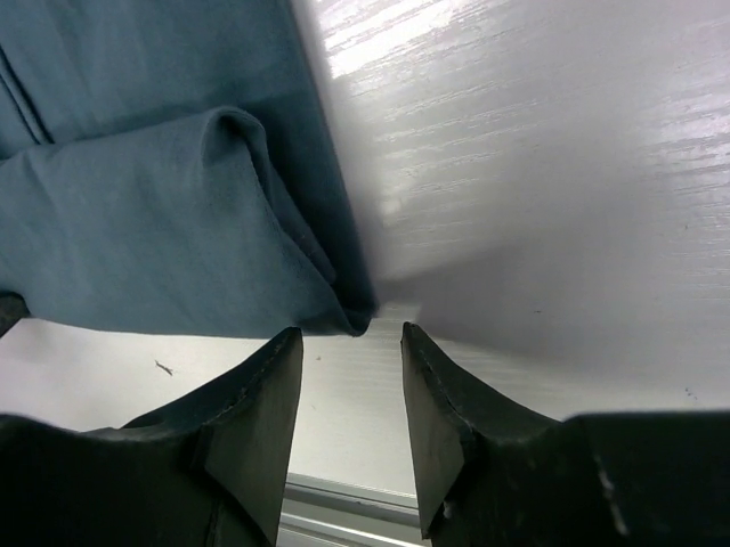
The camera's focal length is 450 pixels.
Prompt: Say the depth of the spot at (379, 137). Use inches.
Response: About 5 in from the camera.

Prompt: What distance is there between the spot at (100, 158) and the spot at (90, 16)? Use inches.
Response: Straight line: 2 in.

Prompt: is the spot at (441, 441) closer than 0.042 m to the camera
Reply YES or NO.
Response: NO

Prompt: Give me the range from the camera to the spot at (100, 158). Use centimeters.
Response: About 16 cm from the camera.

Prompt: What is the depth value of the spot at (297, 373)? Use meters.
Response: Somewhere near 0.13 m.

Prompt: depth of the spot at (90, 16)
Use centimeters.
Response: Around 15 cm.

